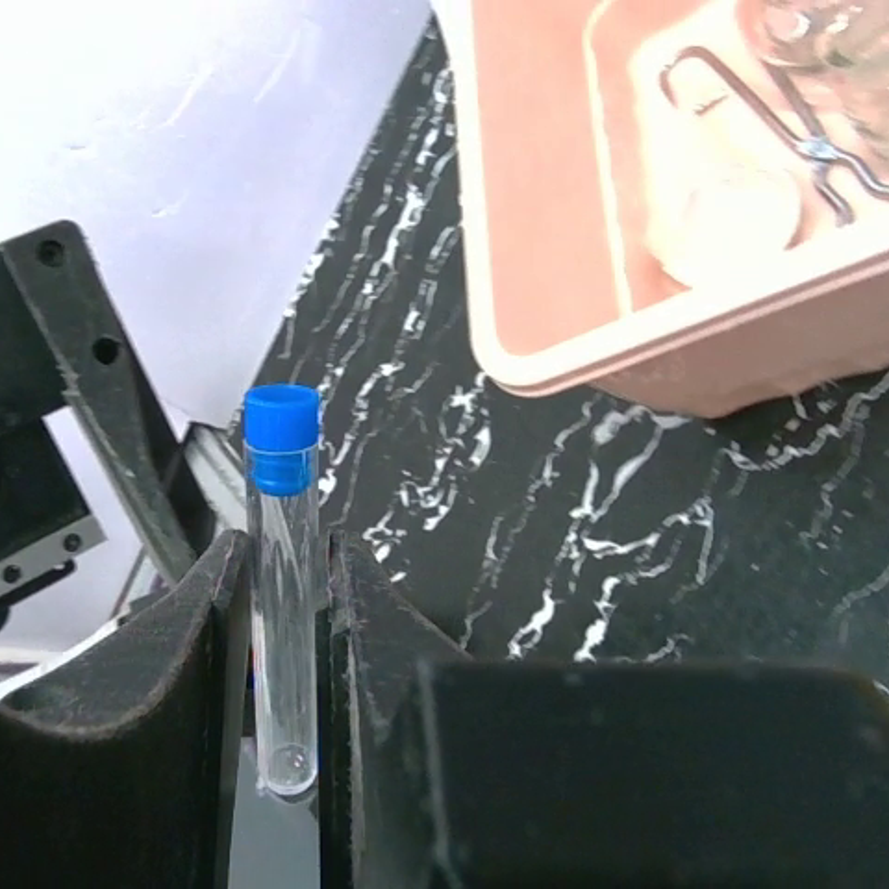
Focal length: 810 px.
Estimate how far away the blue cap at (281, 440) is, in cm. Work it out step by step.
Physical size: about 1.9 cm
Endpoints: (281, 384), (281, 495)
Size in the image = 495 - 384 = 111 px
Depth = focal length * physical size / size in the image = 810 * 1.9 / 111 = 13.9 cm
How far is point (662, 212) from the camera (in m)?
0.416
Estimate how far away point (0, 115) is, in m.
0.585
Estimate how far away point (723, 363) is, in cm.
30.6
